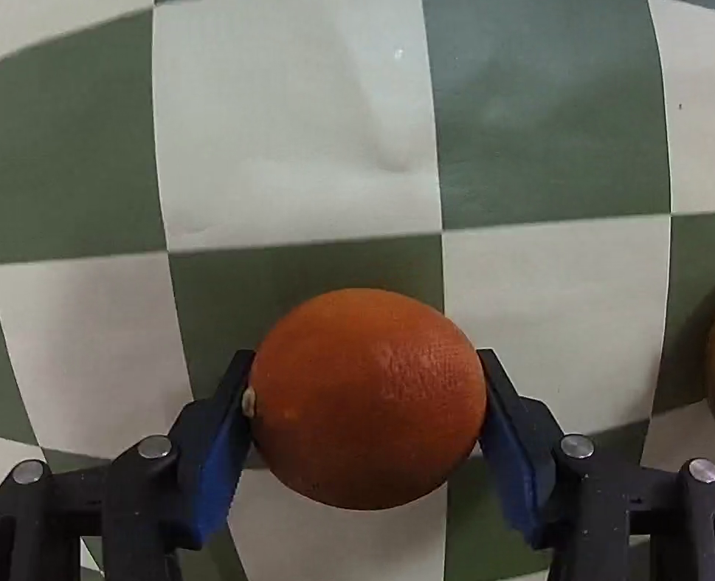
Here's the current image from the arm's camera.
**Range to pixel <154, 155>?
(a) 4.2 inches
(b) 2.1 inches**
a

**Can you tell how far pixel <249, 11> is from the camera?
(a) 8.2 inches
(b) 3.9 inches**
b

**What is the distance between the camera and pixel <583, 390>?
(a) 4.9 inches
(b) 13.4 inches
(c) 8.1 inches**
a

